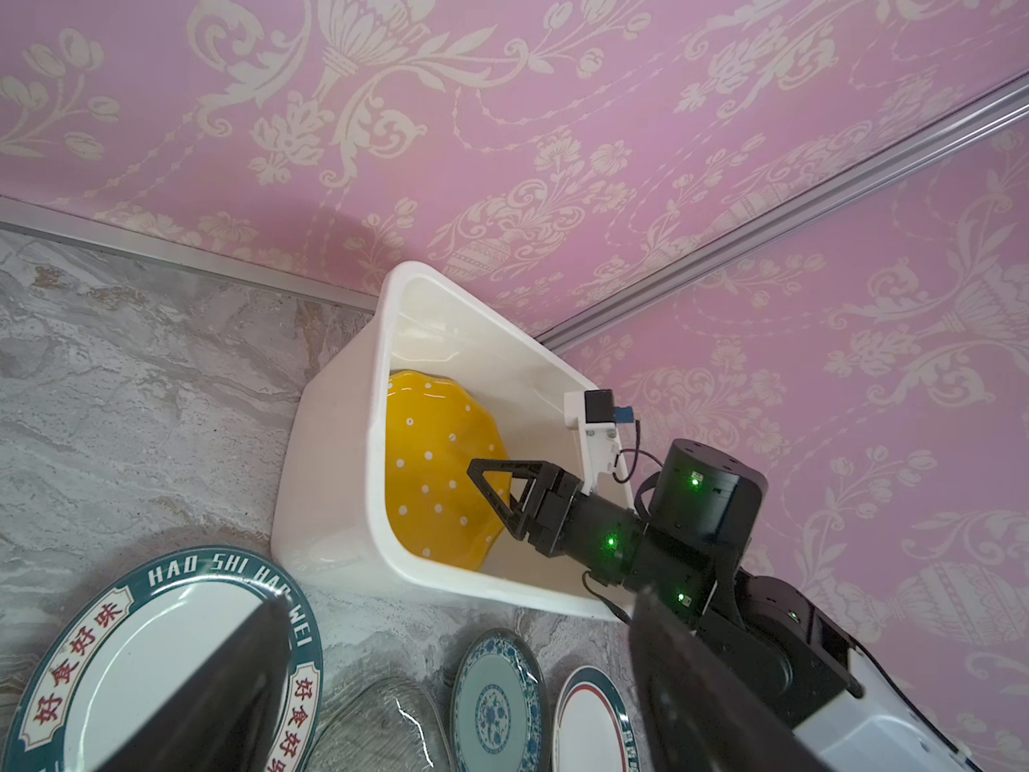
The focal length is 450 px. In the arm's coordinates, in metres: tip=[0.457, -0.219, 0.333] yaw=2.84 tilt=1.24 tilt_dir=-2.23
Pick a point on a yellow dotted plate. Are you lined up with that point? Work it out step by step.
Yellow dotted plate: pixel (442, 468)
Where the gripper would land if lowered vertically: (95, 675)
Offset right in the picture: about 0.226 m
Offset up in the picture: about 0.175 m
Picture right, in the arm's axes = (cos(yaw), sin(yaw)) = (cos(2.84), sin(2.84)) = (-0.955, 0.297)
Picture up, in the arm's axes = (-sin(yaw), cos(yaw)) = (-0.297, -0.955)
Move = offset right * picture right + offset up * picture up = 0.226 * (-0.955, 0.297) + 0.175 * (-0.297, -0.955) = (-0.268, -0.100) m
New position = tip + move = (0.457, -0.219) + (-0.268, -0.100) = (0.189, -0.319) m
Length of the move = sqrt((-0.268)^2 + (-0.100)^2) = 0.286 m
Lined up (within 0.02 m)? 0.286 >= 0.02, so no
